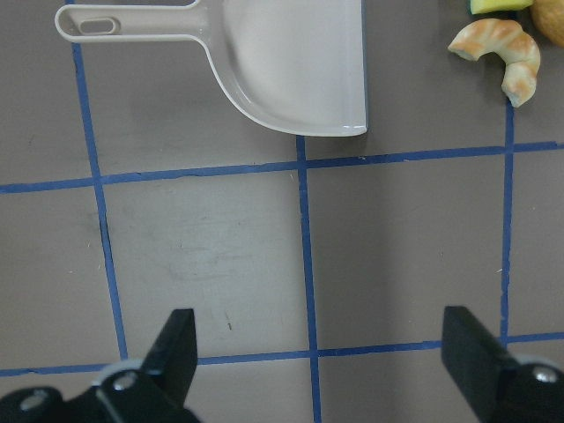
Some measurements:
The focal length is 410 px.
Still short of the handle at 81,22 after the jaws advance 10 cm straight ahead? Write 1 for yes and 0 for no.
1

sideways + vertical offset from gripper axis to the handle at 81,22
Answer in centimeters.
20.1 cm left / 15.9 cm up.

